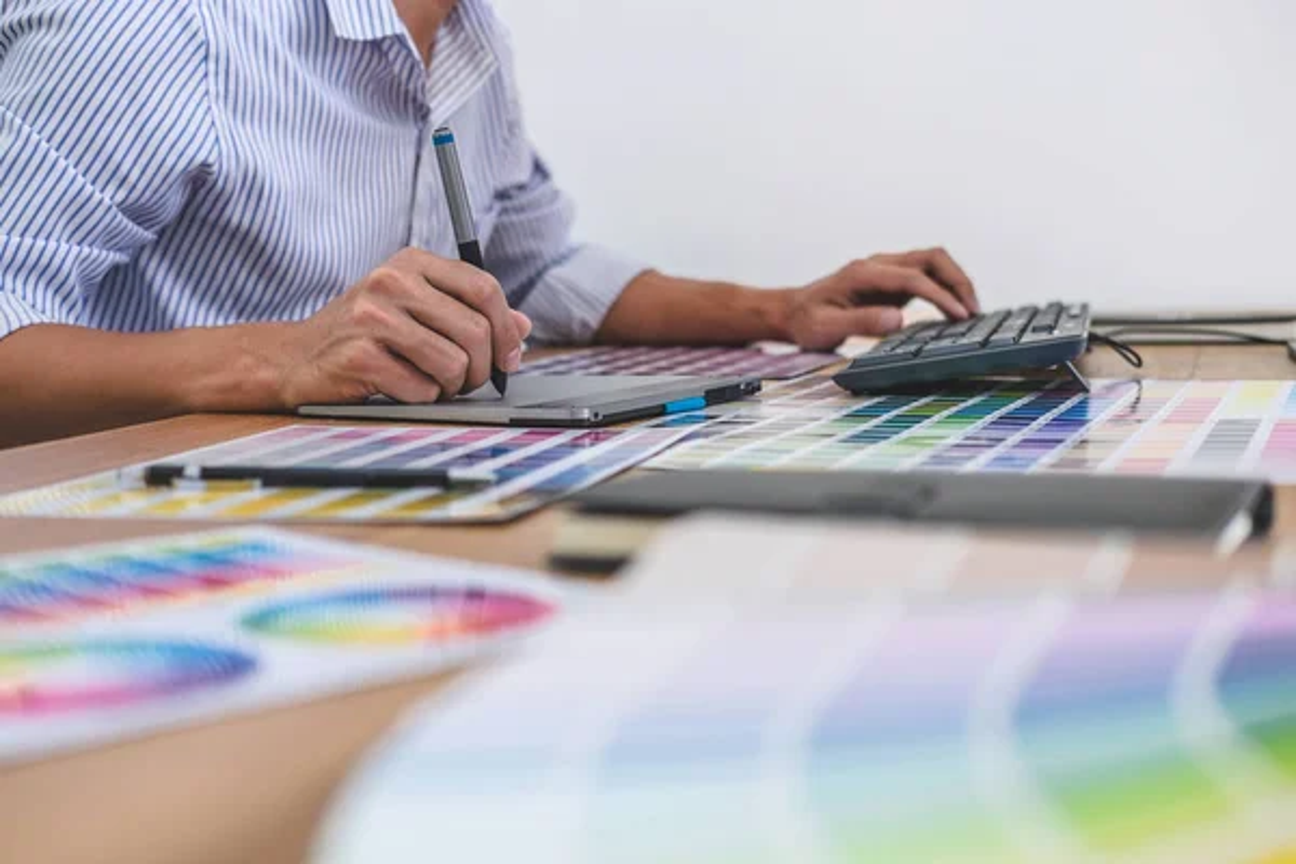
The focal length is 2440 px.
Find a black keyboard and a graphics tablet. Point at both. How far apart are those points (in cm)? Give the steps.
Black keyboard: pixel (973, 348), depth ≈ 139.8 cm
Graphics tablet: pixel (558, 402), depth ≈ 130.9 cm
Gap in the image plane ≈ 23.7 cm
Depth gap = 139.8 - 130.9 = 8.9 cm
Total distance = √(gap in the image plane² + depth gap²) = √(23.7² + 8.9²) = 25.3 cm
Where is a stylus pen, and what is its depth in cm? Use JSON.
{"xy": [314, 476], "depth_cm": 112.4}
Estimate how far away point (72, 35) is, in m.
1.530
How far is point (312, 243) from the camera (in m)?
1.695
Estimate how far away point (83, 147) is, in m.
1.523
